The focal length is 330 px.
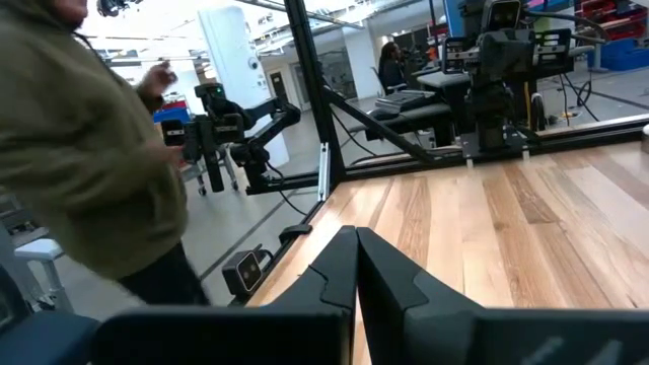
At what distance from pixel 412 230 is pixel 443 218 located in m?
0.057

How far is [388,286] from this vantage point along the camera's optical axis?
6.7 cm

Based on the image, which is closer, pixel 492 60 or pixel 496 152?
pixel 492 60

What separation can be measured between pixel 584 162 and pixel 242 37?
4.318 meters

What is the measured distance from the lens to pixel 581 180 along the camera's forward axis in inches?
20.50

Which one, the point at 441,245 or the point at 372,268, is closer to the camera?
the point at 372,268

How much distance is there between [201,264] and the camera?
2.465 m

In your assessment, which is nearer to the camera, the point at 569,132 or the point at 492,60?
the point at 492,60

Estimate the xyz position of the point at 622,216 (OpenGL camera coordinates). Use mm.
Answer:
(377, -42, -409)

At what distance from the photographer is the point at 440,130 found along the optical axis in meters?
1.156

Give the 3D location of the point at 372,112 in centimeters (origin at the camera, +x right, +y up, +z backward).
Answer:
(18.0, 26.5, -121.1)

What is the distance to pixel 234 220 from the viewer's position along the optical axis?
3.226m

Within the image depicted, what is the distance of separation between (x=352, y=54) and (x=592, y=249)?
5.054 metres

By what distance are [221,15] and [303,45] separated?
3.960 metres

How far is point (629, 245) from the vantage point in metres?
0.357

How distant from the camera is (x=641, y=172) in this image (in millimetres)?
496

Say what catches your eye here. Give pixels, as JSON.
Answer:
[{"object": "person", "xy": [80, 152]}]

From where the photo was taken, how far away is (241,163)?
35.28 inches
